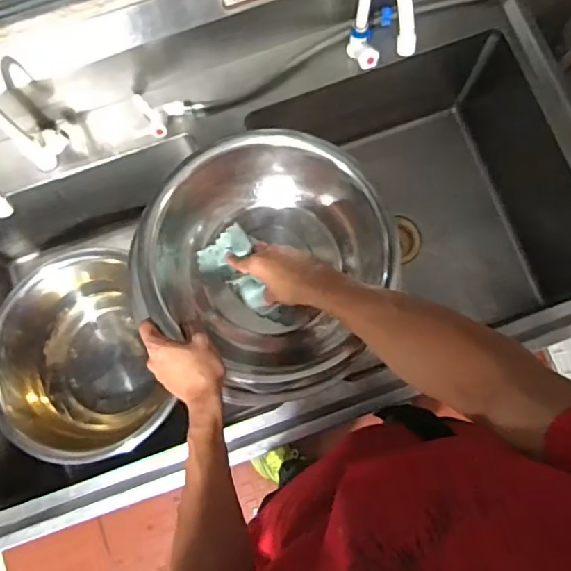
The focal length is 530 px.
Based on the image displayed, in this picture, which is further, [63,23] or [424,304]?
[63,23]

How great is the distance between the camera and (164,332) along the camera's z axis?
26.67 inches

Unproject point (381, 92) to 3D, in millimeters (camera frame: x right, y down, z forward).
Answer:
(214, -431, 1190)

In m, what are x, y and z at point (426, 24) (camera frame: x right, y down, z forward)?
(0.278, -0.512, 1.044)

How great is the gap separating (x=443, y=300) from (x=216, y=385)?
806 mm

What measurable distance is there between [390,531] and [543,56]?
0.902 m

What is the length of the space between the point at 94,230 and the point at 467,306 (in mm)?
891

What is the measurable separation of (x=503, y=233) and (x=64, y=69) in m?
0.936

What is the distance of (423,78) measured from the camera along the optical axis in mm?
1147

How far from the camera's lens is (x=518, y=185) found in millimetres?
1158

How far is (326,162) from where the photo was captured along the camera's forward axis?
0.736 metres

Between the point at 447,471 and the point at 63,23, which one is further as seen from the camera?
the point at 63,23

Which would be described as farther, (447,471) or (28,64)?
(28,64)

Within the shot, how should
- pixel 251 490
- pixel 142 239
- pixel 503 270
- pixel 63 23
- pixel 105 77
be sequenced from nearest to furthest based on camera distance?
pixel 142 239
pixel 63 23
pixel 105 77
pixel 503 270
pixel 251 490

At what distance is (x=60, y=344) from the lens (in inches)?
42.37

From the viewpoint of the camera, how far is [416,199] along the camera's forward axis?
49.47 inches

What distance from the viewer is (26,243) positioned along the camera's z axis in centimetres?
118.8

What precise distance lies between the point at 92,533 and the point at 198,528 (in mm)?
1256

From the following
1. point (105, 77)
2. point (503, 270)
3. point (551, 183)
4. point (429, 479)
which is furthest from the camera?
point (503, 270)

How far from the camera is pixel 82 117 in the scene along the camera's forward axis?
38.40 inches

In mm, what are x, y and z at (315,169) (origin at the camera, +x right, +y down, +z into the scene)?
(41, -162, 745)

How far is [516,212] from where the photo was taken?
3.929ft

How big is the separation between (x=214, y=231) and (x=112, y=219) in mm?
556
